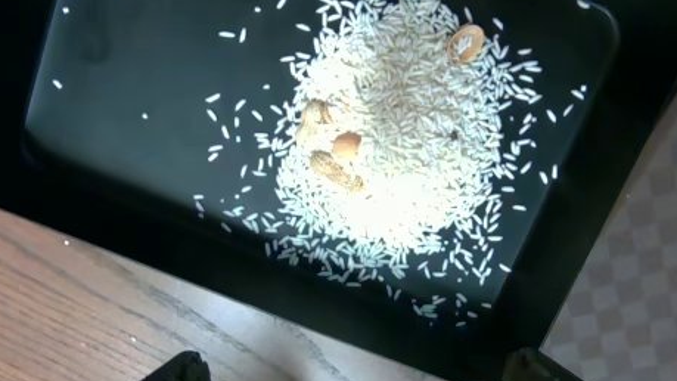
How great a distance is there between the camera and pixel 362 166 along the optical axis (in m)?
0.23

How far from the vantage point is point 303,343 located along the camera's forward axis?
0.25 meters

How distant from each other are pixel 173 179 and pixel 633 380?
10.01 inches

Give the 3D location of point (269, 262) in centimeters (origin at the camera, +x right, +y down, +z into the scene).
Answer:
(-3.4, 3.5, 23.7)

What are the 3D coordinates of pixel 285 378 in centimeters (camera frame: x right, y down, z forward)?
(-2.8, 10.0, 25.2)

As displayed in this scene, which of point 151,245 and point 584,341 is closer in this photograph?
point 151,245

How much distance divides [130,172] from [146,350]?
0.10 meters

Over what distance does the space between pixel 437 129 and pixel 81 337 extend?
8.42 inches

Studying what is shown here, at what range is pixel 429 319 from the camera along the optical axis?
237 millimetres

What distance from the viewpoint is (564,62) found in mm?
216

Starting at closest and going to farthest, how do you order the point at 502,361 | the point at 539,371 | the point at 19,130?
1. the point at 539,371
2. the point at 502,361
3. the point at 19,130

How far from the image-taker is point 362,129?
0.22 metres

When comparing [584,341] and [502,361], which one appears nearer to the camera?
[502,361]

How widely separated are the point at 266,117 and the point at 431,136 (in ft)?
0.25

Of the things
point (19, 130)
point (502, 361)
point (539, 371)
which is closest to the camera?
point (539, 371)

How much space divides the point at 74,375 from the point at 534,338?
0.24 m

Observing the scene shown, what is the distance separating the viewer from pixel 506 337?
0.22m

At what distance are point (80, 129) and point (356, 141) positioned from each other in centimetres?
13.3

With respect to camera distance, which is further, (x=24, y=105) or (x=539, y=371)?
(x=24, y=105)

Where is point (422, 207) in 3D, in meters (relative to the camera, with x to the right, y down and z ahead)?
(0.040, 0.008, 0.228)

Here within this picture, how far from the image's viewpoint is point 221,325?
249 mm

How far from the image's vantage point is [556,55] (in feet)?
0.71

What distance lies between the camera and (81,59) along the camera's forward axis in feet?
0.75
